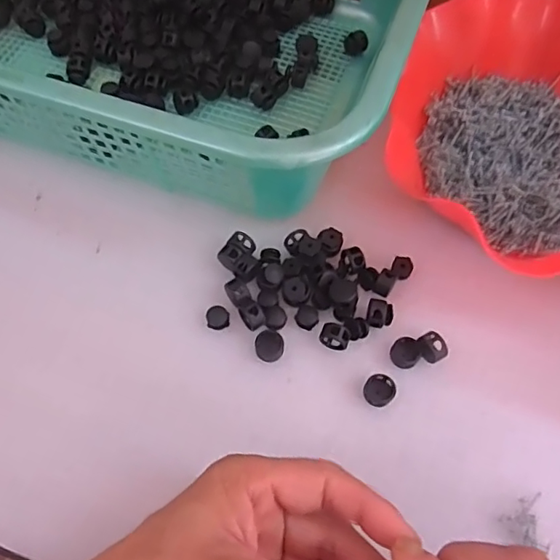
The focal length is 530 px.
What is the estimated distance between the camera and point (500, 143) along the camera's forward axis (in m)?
0.362

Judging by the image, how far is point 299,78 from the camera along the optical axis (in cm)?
40.9

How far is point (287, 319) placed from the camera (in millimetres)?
325

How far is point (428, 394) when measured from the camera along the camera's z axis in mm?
306

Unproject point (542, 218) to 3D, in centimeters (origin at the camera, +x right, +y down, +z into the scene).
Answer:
(16.7, -3.9, 34.0)

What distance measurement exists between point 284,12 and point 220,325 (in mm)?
280

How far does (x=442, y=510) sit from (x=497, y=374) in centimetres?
8.4

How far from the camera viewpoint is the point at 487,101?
379 millimetres

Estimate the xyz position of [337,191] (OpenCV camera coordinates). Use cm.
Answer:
(3.9, -6.0, 36.3)

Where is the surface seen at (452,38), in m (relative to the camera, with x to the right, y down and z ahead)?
(0.124, -0.174, 0.384)

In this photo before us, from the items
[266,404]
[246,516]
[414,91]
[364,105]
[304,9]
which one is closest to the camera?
[246,516]

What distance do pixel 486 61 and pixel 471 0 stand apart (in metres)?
0.043

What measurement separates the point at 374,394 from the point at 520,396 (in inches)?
3.29

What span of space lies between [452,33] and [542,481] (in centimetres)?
30.1

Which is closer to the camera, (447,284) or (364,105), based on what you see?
(364,105)

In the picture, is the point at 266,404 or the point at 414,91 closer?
the point at 266,404

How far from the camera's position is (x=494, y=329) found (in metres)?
0.323

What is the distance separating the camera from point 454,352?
0.317 meters

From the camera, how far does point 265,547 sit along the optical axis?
231 mm

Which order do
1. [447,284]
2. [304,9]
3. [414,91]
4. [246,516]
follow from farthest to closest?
[304,9]
[414,91]
[447,284]
[246,516]

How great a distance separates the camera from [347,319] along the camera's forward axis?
1.048ft

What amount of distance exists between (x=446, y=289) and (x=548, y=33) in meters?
0.210

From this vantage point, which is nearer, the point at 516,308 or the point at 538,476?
the point at 538,476
